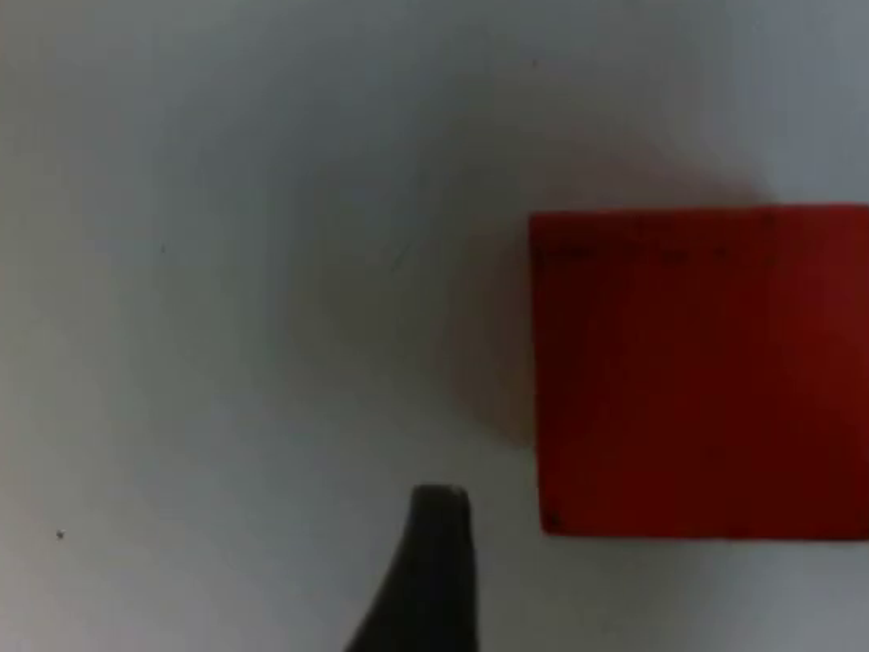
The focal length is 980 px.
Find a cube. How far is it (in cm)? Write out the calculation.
Pixel: (705, 372)
Opposite edges: (704, 208), (704, 538)
Size in the image = 538 - 208 = 330 px
Physical size ~ 4.9 cm
Distance = focal length * physical size / size in the image = 980 * 4.9 / 330 = 14.6 cm
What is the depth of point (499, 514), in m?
0.200
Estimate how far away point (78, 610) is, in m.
0.216
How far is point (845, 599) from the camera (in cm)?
19.1
